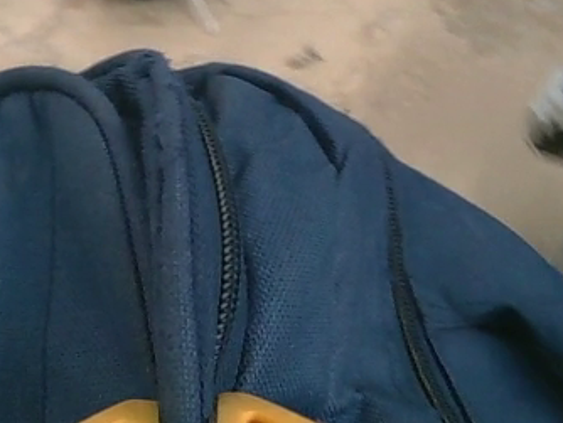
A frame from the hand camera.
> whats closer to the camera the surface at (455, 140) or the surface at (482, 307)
the surface at (482, 307)
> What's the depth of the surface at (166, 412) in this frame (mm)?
approximately 81 millimetres
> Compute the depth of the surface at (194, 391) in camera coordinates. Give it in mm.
approximately 83 millimetres
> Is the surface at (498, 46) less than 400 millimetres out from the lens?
no
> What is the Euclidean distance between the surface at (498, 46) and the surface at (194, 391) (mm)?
approximately 517 millimetres
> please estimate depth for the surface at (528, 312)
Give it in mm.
approximately 151 millimetres
